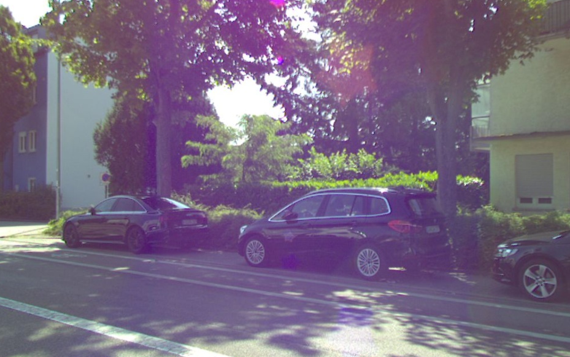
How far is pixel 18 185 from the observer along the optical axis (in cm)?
3653

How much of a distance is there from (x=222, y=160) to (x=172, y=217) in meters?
8.63

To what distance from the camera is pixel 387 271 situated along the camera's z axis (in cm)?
1061

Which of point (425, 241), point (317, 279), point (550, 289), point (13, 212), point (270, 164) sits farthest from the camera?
point (13, 212)

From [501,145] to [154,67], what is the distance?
11.7 m

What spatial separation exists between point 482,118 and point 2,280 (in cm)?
1736

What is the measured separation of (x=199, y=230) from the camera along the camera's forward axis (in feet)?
50.7

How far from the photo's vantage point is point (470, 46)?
11.8 metres

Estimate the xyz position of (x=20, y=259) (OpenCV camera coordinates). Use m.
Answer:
(-5.87, 1.75, 13.56)

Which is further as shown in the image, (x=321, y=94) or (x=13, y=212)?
(x=321, y=94)

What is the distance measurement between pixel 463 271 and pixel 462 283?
3.76ft

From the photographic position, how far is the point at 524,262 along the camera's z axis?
9.18m

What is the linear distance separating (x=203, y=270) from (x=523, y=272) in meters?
6.10

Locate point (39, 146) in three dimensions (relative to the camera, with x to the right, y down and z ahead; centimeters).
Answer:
(-1404, -176, 3490)

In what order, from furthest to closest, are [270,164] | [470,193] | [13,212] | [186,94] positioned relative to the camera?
[13,212] > [270,164] > [186,94] > [470,193]

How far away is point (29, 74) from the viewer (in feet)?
109

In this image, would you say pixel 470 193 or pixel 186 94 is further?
pixel 186 94

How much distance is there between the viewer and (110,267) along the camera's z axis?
12488mm

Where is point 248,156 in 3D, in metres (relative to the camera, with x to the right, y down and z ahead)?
(-1.41, -0.81, 23.37)

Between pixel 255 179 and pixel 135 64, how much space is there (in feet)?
21.3

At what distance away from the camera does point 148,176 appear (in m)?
25.3

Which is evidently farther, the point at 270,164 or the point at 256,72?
the point at 270,164

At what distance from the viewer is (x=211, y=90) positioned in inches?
754
